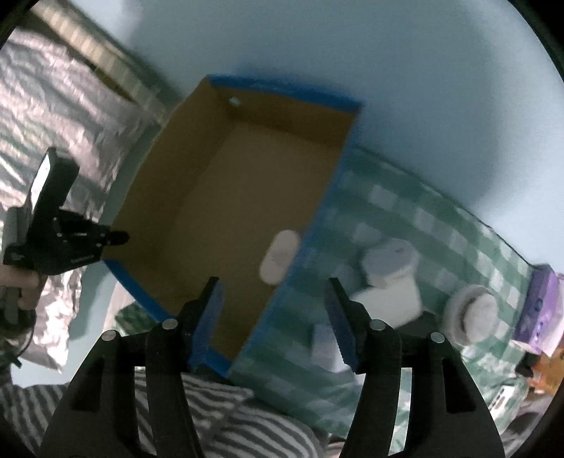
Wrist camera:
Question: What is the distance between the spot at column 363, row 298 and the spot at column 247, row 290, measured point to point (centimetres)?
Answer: about 15.6 cm

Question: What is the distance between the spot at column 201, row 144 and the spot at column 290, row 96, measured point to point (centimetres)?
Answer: about 16.1 cm

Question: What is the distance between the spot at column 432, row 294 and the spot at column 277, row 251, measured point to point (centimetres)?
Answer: about 23.2 cm

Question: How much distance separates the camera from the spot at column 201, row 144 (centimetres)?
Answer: about 31.4 cm

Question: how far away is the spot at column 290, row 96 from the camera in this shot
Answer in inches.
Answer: about 9.1 in

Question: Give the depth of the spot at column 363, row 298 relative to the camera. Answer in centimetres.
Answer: about 23.6 cm

